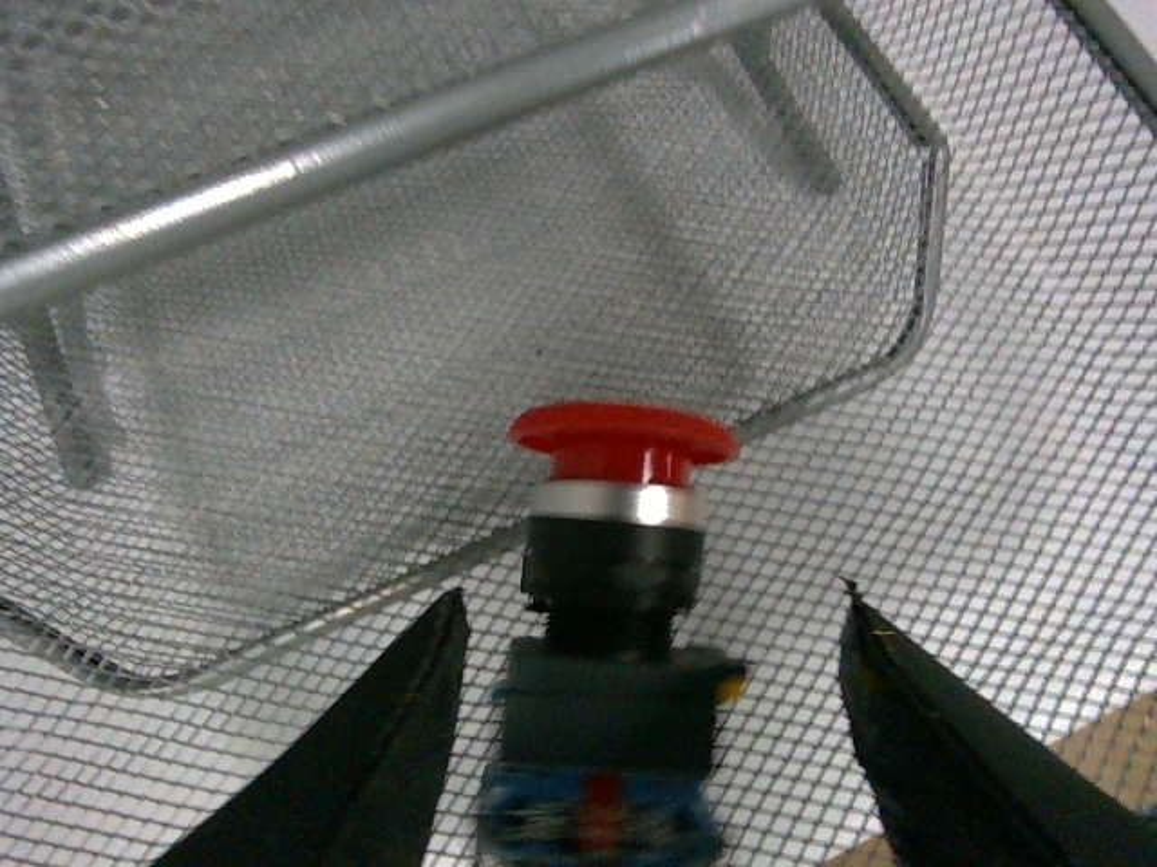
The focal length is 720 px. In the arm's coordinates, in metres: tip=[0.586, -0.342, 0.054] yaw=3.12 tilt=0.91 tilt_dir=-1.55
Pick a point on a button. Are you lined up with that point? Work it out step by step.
Button: at (620, 542)
Spot straight below the gripper: (638, 607)
Error right in the picture: about -0.003 m
Error up in the picture: about 0.010 m
Picture right, in the arm's axes = (cos(yaw), sin(yaw)) = (cos(3.12), sin(3.12)) = (-1.000, 0.022)
Picture up, in the arm's axes = (-sin(yaw), cos(yaw)) = (-0.022, -1.000)
Move = error right * picture right + error up * picture up = -0.003 * (-1.000, 0.022) + 0.010 * (-0.022, -1.000) = (0.003, -0.010) m
Goal = tip + move = (0.586, -0.342) + (0.003, -0.010) = (0.589, -0.352) m
Length of the move = sqrt(0.003^2 + (-0.010)^2) = 0.010 m
Lined up (within 0.02 m)? 0.010 < 0.02, so yes
